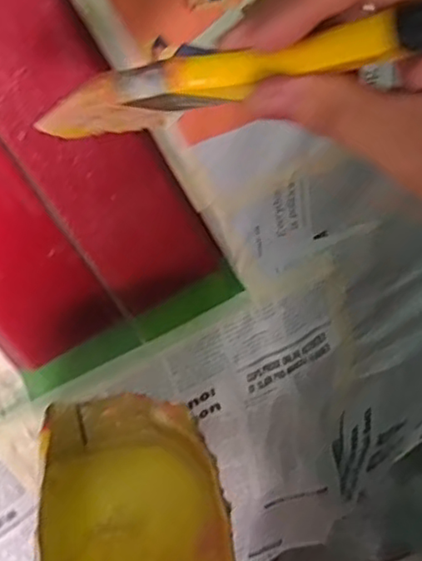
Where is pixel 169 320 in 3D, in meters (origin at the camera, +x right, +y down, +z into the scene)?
(-0.031, 0.029, 0.471)

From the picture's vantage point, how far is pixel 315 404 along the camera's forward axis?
1.877 ft

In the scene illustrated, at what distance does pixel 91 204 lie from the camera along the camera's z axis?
1.258 ft

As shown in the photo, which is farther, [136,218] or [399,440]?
[399,440]

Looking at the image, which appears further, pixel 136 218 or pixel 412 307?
pixel 412 307

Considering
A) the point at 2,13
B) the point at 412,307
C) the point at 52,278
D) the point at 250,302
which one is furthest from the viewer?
the point at 412,307

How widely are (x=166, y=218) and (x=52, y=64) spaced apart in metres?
0.12

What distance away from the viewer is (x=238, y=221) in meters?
0.47

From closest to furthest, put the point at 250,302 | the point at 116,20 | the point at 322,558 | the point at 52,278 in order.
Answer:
1. the point at 116,20
2. the point at 52,278
3. the point at 250,302
4. the point at 322,558

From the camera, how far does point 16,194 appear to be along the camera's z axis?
361 mm

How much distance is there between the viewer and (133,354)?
1.525 feet

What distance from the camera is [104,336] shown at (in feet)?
1.47

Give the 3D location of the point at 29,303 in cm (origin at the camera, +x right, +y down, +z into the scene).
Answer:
(-11.6, 1.5, 40.4)

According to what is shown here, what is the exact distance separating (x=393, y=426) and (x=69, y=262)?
498 millimetres

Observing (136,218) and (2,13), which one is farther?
(136,218)

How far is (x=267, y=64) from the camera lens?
0.691 feet

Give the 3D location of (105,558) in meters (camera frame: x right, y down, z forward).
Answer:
(-0.062, 0.162, 0.375)

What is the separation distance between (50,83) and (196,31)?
0.10 meters

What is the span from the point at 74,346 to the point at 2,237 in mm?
105

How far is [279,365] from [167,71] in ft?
1.12

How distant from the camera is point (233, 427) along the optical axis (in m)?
0.53

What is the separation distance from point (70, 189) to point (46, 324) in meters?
0.10

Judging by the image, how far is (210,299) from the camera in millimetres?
482
